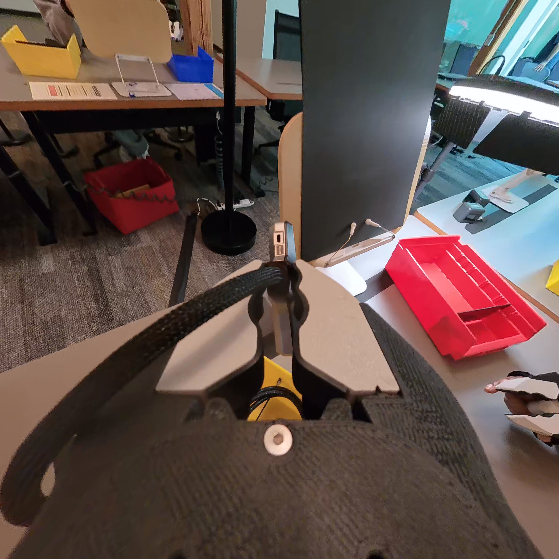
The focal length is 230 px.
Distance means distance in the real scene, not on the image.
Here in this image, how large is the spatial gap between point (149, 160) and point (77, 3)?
712 millimetres

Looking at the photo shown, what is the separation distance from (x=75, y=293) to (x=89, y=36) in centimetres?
113.6

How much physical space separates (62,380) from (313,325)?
19.49 inches

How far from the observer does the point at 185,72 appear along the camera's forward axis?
49.43 inches

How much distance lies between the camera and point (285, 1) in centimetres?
343.9

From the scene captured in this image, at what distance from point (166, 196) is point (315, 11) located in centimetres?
151.0

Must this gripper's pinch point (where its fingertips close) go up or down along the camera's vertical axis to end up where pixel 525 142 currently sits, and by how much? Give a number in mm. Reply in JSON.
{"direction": "up", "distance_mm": 248}

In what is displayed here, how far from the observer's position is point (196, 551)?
3.7cm

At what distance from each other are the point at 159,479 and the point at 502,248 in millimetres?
1128

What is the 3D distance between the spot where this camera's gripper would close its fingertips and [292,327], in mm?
43

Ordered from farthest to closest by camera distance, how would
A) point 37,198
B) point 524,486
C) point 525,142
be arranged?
point 37,198
point 525,142
point 524,486

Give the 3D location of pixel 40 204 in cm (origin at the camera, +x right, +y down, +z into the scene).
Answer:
(-142.6, -44.6, 140.0)

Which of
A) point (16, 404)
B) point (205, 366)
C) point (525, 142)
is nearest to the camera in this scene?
point (205, 366)

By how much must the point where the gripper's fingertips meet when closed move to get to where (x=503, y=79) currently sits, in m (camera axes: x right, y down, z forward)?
(0.401, -0.348, 0.275)

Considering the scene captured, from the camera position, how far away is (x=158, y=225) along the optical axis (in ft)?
5.287

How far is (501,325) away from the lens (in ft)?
1.873

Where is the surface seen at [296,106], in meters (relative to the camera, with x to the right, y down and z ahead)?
(0.112, -1.133, 1.540)

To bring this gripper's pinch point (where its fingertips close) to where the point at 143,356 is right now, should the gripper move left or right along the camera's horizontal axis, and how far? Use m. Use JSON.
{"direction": "left", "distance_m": 0.038}

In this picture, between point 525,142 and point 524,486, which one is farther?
point 525,142

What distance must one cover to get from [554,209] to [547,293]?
73.3cm

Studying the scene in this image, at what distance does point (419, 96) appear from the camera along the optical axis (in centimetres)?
38.8

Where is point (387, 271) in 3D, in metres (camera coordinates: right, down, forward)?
(0.307, -0.023, 0.663)

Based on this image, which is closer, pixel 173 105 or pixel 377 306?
pixel 377 306

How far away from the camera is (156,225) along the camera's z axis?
1.604 meters

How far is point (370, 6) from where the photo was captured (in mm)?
282

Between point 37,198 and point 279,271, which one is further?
point 37,198

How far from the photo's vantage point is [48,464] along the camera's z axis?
0.062m
